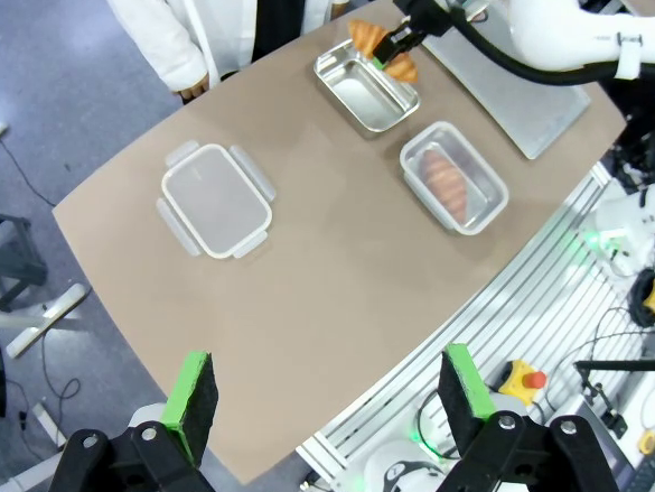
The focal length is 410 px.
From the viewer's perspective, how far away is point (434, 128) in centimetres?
67.7

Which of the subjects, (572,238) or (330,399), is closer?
(330,399)

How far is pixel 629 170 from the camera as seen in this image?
1.66 metres

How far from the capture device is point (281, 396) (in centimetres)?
62.0

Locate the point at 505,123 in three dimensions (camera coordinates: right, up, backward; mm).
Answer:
(368, 252, -760)

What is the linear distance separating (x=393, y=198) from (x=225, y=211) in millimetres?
290

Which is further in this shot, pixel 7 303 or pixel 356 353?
pixel 7 303

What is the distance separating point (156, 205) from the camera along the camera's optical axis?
2.145 feet

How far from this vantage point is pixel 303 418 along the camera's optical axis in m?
0.62

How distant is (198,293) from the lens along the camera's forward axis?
0.64 m

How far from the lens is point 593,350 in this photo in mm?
844

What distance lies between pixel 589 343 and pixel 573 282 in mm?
161

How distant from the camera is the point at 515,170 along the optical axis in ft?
2.45

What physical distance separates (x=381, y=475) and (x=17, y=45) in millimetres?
2576

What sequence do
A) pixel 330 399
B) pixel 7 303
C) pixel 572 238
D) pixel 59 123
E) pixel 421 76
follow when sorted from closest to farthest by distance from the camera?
pixel 330 399
pixel 421 76
pixel 572 238
pixel 7 303
pixel 59 123

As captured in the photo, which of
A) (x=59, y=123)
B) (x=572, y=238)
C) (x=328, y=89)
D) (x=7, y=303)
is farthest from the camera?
(x=59, y=123)

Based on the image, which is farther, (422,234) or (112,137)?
(112,137)

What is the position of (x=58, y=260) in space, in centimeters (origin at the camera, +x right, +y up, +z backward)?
(-112.8, -6.1, -144.9)

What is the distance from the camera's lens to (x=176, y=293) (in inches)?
24.89

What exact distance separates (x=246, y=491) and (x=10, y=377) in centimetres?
113.1

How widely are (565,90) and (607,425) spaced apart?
0.83 meters

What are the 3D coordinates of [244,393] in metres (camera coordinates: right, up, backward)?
(-0.133, -0.237, -0.614)

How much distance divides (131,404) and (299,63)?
1.36 meters
